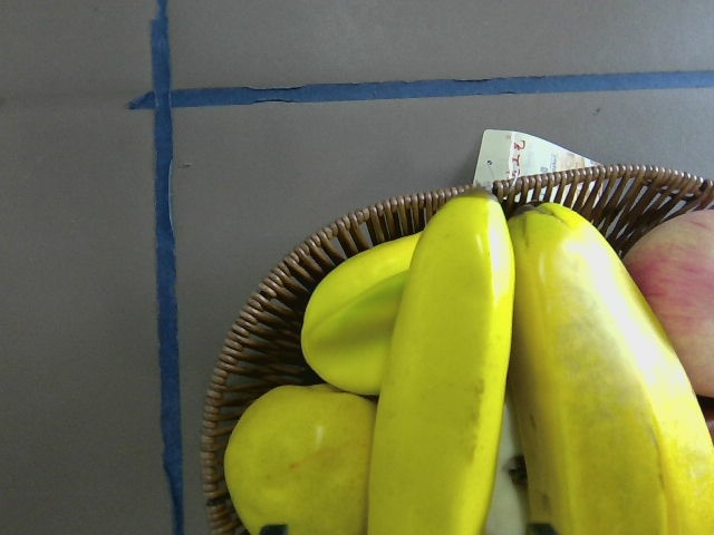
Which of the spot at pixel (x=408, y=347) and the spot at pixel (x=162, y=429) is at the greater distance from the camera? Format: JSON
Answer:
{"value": "spot at pixel (x=162, y=429)"}
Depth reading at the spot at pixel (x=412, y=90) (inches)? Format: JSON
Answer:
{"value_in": 11.4}
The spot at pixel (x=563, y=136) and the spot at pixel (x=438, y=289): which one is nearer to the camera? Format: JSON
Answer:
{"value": "spot at pixel (x=438, y=289)"}
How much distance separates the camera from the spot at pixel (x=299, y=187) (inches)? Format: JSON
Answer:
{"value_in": 11.0}
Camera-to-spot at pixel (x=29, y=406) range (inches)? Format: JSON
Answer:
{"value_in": 10.2}
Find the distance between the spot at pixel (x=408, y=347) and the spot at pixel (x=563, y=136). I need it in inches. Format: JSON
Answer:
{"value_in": 7.4}
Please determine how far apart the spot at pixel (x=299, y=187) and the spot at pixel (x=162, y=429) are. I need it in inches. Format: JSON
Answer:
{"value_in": 5.7}
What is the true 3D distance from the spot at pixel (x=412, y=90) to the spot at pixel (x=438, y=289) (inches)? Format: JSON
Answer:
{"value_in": 6.3}
